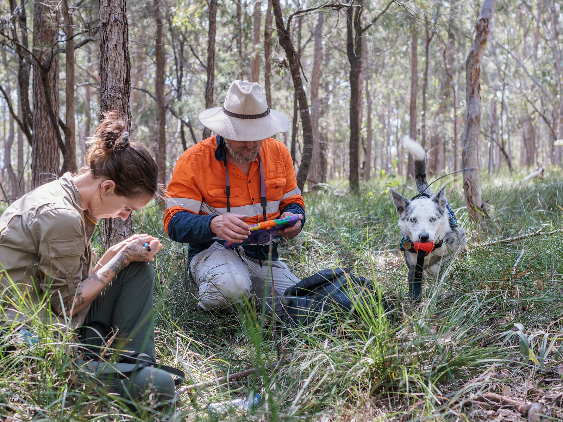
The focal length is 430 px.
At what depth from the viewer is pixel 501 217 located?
5.03 meters

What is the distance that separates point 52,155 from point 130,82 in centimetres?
397

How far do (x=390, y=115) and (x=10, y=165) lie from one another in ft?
87.0

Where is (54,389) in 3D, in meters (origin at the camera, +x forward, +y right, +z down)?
(1.80, -0.95, 0.75)

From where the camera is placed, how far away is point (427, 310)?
2299mm

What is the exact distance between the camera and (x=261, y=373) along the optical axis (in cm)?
226

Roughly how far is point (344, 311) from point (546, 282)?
1.34 meters

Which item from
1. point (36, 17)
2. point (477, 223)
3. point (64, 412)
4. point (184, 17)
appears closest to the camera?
point (64, 412)

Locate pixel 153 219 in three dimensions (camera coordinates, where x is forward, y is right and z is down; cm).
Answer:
(522, -155, 10)

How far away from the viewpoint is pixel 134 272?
2.37 meters

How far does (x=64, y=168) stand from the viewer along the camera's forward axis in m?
6.08

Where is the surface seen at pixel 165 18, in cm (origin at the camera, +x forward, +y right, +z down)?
(1145, -307, -512)

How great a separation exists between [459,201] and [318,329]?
424 centimetres

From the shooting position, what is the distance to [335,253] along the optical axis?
4.16 meters

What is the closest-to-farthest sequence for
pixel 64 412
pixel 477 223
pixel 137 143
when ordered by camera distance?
pixel 64 412 → pixel 137 143 → pixel 477 223

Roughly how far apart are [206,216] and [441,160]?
19.6 metres

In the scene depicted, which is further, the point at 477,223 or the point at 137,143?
the point at 477,223

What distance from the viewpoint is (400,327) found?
2162 millimetres

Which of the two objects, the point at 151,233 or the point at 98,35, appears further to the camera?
the point at 98,35

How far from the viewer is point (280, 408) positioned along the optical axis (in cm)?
190

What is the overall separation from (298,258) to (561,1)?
52.7 ft

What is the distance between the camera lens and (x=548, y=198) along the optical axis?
5.91 meters

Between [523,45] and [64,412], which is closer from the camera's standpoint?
[64,412]
